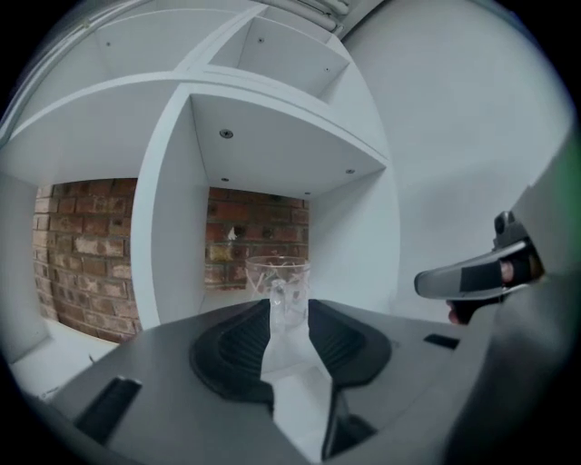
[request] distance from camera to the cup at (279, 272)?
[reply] 153 millimetres
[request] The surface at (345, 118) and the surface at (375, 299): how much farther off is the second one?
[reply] 52 millimetres
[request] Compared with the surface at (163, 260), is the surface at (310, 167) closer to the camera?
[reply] No
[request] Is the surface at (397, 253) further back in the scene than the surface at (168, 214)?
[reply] Yes
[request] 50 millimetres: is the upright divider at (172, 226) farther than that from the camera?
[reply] Yes
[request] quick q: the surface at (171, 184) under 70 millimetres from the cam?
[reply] No
